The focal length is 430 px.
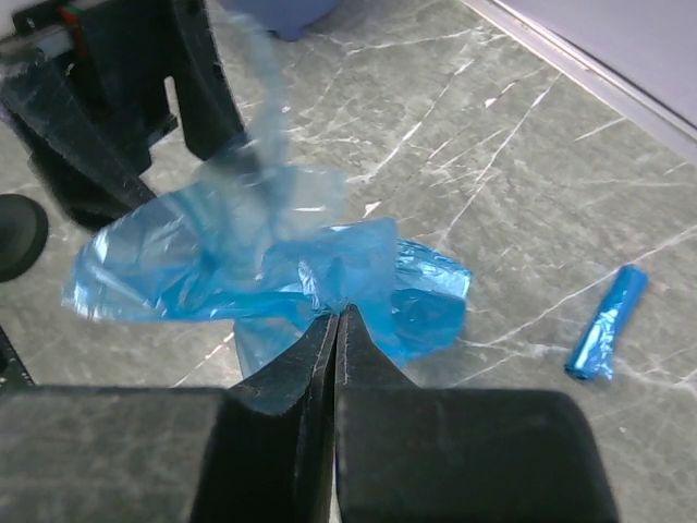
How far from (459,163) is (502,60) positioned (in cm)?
15.5

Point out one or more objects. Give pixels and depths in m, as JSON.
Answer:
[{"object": "small rolled bag", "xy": [607, 324], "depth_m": 0.406}]

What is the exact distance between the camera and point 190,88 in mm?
229

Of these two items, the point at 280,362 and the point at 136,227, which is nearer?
the point at 280,362

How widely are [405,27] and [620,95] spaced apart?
27.8cm

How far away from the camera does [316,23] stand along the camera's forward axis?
581 mm

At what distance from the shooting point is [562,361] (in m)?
0.426

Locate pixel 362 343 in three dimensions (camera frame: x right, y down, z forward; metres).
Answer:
(0.001, 0.020, 0.104)

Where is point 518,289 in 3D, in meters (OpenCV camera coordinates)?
(0.171, 0.032, 0.450)

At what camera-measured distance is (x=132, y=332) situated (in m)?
0.486

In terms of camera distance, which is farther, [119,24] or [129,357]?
[129,357]

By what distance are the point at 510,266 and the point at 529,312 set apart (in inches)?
2.04

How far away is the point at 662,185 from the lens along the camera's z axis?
1.521ft

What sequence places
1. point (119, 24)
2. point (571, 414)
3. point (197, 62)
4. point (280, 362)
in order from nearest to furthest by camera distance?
point (571, 414)
point (280, 362)
point (119, 24)
point (197, 62)

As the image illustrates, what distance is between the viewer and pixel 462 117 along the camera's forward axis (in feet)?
1.690

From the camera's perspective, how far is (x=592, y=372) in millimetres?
394

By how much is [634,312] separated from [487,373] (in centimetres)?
16.2

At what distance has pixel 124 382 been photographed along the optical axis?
471mm
